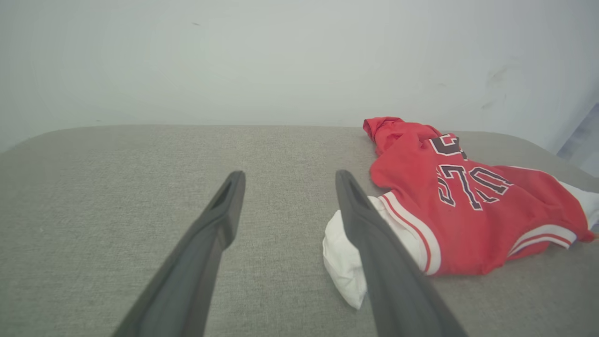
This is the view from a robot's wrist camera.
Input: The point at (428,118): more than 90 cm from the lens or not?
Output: no
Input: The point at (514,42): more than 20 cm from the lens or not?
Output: yes
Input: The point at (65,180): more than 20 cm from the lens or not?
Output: yes
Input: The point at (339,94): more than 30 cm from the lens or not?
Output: yes
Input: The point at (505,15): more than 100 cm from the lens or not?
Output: no
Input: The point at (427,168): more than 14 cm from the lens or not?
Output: yes
